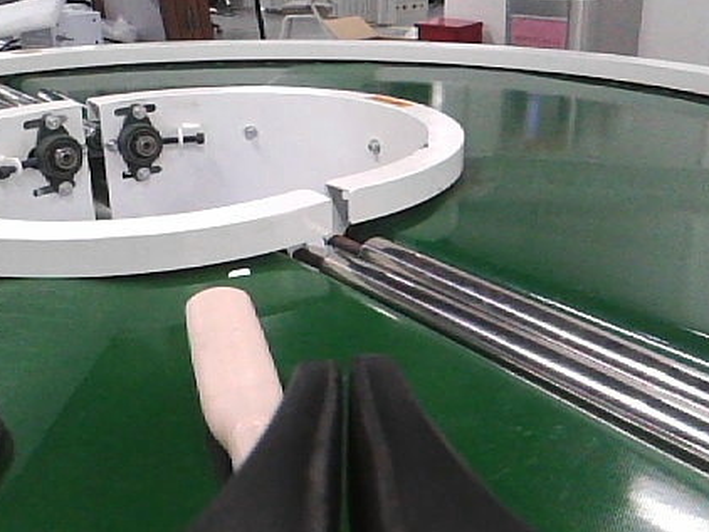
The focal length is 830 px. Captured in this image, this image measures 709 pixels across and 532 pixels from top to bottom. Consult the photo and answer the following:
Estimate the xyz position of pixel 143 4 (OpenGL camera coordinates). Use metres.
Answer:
(-0.545, 0.680, -2.109)

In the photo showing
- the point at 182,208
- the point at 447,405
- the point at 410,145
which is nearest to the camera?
the point at 447,405

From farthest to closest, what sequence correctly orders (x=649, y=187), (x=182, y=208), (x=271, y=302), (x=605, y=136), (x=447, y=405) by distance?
1. (x=182, y=208)
2. (x=605, y=136)
3. (x=649, y=187)
4. (x=271, y=302)
5. (x=447, y=405)

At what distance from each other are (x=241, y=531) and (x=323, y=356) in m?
0.46

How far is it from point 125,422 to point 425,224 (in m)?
0.38

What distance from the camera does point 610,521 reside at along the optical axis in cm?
39.0

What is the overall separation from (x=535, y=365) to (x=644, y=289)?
6.00 inches

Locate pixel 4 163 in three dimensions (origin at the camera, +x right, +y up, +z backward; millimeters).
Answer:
(-424, 125, -999)

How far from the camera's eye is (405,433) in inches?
3.76

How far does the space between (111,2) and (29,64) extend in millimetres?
818

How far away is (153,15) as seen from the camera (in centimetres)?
208.9

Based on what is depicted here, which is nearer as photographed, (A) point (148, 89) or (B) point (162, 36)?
(A) point (148, 89)

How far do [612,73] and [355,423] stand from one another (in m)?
1.41

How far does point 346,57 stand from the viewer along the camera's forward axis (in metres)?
1.66

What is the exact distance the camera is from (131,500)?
0.40m

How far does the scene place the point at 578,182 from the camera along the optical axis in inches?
34.31

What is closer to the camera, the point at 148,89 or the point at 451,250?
the point at 451,250

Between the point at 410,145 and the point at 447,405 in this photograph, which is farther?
the point at 410,145

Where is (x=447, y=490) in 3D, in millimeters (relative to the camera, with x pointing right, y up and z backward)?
(9, -22, -83)

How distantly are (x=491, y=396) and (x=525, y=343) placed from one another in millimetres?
70

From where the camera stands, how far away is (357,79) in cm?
146.7

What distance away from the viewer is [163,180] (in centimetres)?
115.6

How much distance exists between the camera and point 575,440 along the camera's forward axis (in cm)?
44.5
